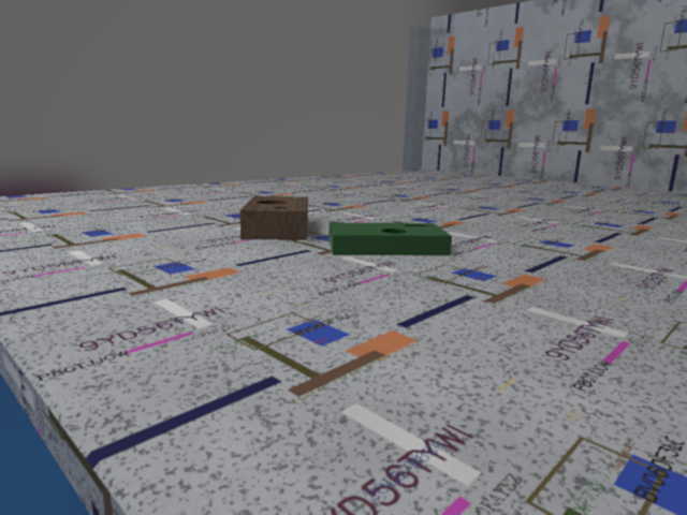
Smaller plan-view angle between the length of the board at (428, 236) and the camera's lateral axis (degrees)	5
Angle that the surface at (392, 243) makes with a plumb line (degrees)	0
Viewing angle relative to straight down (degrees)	75
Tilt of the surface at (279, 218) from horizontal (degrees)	90
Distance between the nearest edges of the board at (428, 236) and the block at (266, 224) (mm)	24
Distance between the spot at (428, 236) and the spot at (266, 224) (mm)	167
